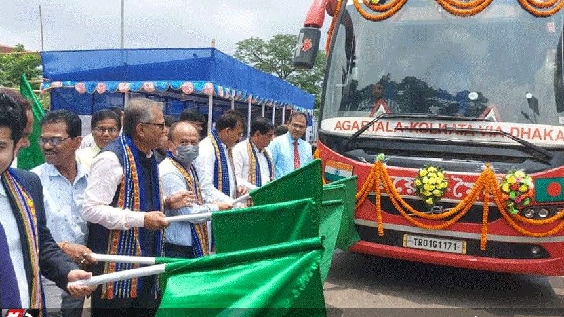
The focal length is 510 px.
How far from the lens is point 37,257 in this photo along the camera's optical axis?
5.80 feet

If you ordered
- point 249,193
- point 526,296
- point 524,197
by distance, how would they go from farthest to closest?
1. point 526,296
2. point 524,197
3. point 249,193

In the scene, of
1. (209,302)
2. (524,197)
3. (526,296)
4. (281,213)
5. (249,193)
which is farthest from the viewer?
(526,296)

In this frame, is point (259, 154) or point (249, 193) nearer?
point (249, 193)

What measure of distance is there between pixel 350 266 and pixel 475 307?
62.3 inches

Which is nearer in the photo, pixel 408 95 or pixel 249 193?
pixel 249 193

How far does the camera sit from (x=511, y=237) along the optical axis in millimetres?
4204

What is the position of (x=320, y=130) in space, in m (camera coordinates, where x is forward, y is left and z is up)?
(5.17, -0.38, 0.29)

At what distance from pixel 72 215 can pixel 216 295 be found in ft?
5.13

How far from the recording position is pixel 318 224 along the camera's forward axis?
250cm

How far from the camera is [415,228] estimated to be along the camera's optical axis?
4.45m

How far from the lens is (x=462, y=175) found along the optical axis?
423 centimetres

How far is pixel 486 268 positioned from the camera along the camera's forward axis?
4279 mm

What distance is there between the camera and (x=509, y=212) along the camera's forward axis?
414cm

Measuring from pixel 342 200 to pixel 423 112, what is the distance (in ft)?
4.41

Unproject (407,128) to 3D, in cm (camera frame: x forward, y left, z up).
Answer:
(452, -110, 27)

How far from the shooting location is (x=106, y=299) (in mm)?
2679

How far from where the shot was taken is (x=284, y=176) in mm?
3068

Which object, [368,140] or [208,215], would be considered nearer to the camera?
[208,215]

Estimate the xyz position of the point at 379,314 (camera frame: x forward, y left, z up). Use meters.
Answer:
(4.21, -0.80, -1.28)

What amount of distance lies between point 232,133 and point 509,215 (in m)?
2.34

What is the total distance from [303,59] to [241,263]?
363 cm

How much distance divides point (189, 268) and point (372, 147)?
3.26 meters
